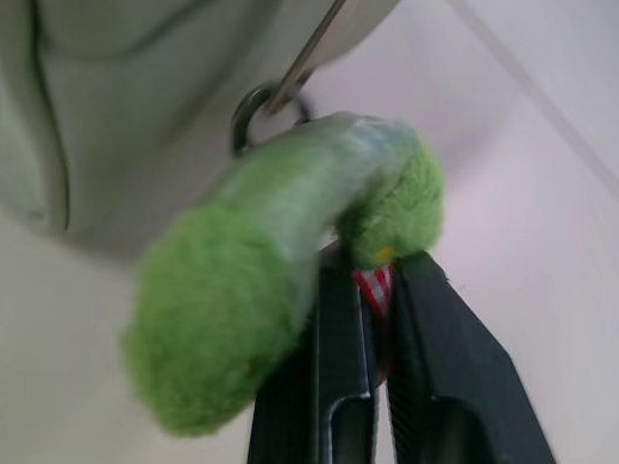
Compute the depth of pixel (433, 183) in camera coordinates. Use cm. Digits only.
8.0
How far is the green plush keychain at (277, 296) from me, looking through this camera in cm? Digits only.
6.0
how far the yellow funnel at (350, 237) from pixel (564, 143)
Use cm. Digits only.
Not in frame
